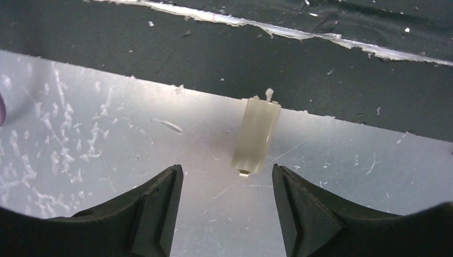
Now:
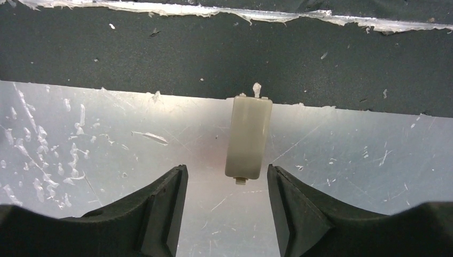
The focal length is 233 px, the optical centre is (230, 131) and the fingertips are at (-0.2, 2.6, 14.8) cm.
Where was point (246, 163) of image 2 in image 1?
[250, 159]
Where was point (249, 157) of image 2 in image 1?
[254, 154]
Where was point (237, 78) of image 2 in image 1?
[253, 82]
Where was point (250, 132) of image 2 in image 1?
[258, 131]
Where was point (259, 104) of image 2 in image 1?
[270, 107]
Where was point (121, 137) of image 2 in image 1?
[141, 122]
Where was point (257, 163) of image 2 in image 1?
[260, 159]
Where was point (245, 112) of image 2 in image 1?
[256, 113]
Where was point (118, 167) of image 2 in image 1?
[133, 149]
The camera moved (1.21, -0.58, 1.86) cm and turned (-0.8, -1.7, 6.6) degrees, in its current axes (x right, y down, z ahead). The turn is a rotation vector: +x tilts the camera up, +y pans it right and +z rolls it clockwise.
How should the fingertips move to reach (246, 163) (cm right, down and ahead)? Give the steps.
Same point in image 1: (250, 159)
Lens distortion: small
With the camera's turn undone = (250, 159) rotated by (0.8, 1.7, -6.6) degrees = (260, 153)
Parallax in x = 260 - 246 = 14 px
Pixels from centre = 260 - 230 = 30 px
Depth = (focal length × move right - pixels from centre × move ahead) / parallax = (233 × 1.21 - 30 × 1.86) / 14 = (281.93 - 55.8) / 14 = 226.13 / 14 = 16.2 cm
Right of the camera = (x - centre x) × depth / focal length = (246 - 230) × 16.2 / 233 = 1.1 cm
Down from the camera = (y - centre y) × depth / focal length = (163 - 131) × 16.2 / 233 = 2.2 cm
From the fingertips = (right, down, depth) - fingertips = (1.1, 2.2, 16.2) - (-0.2, 2.6, 14.8) = (1.3, -0.4, 1.4) cm
If I closed now, would that point be between the fingertips? maybe
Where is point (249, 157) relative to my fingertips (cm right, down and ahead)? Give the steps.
Same point in image 1: (254, 154)
Lens distortion: small
With the camera's turn undone = (254, 154) rotated by (0.8, 1.7, -6.6) degrees = (263, 147)
Parallax in x = 263 - 249 = 14 px
Pixels from centre = 263 - 230 = 33 px
Depth = (focal length × move right - pixels from centre × move ahead) / parallax = (233 × 1.21 - 33 × 1.86) / 14 = (281.93 - 61.38) / 14 = 220.55 / 14 = 15.8 cm
Right of the camera = (x - centre x) × depth / focal length = (249 - 230) × 15.8 / 233 = 1.3 cm
Down from the camera = (y - centre y) × depth / focal length = (157 - 131) × 15.8 / 233 = 1.8 cm
From the fingertips = (right, down, depth) - fingertips = (1.3, 1.8, 15.8) - (-0.2, 2.6, 14.8) = (1.5, -0.8, 1.0) cm
If I closed now, would that point be between the fingertips? maybe
